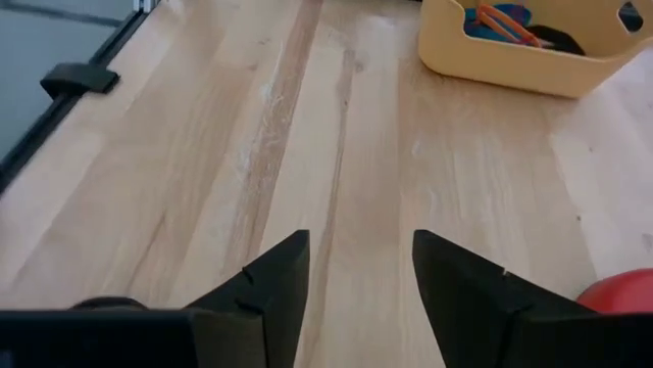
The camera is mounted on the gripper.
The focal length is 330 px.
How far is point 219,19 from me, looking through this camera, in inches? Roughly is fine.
about 15 in
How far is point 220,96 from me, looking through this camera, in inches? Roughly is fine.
about 12 in
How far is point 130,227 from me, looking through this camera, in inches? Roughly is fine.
about 9 in
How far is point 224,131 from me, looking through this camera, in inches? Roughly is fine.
about 11 in
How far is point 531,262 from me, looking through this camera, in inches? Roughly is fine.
about 9 in
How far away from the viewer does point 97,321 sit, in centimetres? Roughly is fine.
about 3 cm
